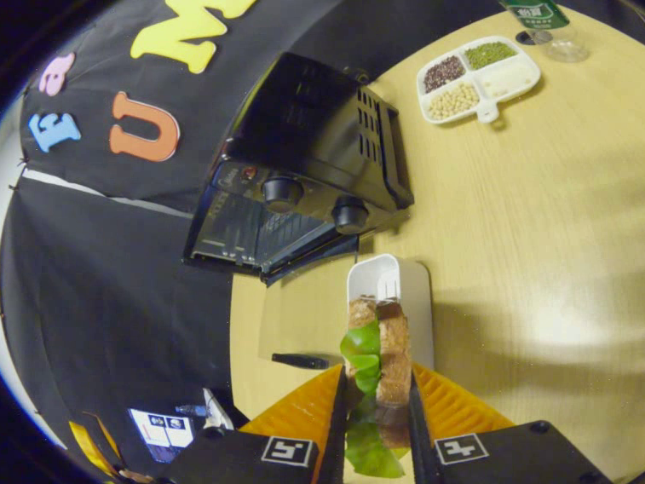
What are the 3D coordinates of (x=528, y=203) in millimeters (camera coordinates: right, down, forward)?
(154, -37, 163)

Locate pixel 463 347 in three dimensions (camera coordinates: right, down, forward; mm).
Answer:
(108, 93, 179)

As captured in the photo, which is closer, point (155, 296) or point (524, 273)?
point (524, 273)

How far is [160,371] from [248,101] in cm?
156.3

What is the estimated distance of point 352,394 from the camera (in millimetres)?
113

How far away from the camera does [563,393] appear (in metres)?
0.095

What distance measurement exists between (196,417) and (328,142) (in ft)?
5.911

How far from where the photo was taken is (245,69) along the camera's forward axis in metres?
0.532

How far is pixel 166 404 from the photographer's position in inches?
45.31

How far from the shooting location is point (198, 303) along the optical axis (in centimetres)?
127.5

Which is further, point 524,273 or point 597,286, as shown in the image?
point 524,273

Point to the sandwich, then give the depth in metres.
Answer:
(387, 355), 0.114 metres

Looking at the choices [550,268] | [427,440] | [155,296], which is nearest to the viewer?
[427,440]

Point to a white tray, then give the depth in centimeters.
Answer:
(406, 285), 20.6 centimeters

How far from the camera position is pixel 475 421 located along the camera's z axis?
0.221 feet

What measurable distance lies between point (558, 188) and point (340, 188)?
7.06 inches

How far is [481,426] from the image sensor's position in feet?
0.206

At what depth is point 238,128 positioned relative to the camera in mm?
206

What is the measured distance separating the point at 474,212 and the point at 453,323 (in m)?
0.108
